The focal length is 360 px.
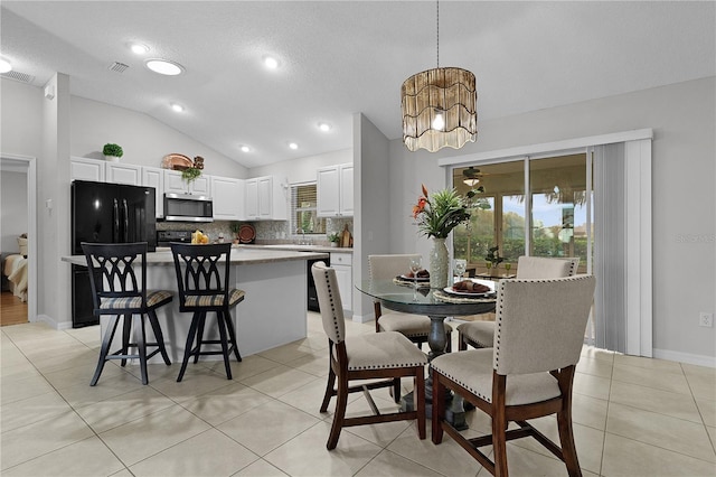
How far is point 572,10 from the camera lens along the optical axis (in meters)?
2.67

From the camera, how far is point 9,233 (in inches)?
282

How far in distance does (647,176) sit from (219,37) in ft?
13.5

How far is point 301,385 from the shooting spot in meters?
2.71

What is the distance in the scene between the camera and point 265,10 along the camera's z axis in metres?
3.04

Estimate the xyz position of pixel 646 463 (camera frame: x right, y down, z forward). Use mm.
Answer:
(1430, 1113, 1807)

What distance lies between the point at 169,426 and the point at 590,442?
7.79 feet

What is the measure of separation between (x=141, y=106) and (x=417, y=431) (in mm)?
5633

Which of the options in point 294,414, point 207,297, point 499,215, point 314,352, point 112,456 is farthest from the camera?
point 499,215

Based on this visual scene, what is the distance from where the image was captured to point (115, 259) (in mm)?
2787

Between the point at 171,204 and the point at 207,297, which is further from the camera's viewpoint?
the point at 171,204

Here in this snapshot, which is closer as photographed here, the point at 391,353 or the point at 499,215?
the point at 391,353

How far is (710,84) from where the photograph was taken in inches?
119

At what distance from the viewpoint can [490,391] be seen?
1.55m

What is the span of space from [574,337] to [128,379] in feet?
10.0

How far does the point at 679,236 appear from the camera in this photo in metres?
3.16

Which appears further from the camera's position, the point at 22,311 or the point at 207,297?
the point at 22,311

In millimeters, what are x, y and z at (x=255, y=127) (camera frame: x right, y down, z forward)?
(-1522, -1656, 5414)

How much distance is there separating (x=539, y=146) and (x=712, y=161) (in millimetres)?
1340

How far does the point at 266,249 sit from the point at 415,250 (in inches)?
90.8

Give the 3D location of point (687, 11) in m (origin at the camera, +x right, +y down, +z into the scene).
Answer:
(2.31, -1.59, 2.56)

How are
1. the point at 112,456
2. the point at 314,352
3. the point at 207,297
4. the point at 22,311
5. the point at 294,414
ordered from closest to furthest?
the point at 112,456
the point at 294,414
the point at 207,297
the point at 314,352
the point at 22,311

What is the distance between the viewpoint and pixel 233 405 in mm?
2387
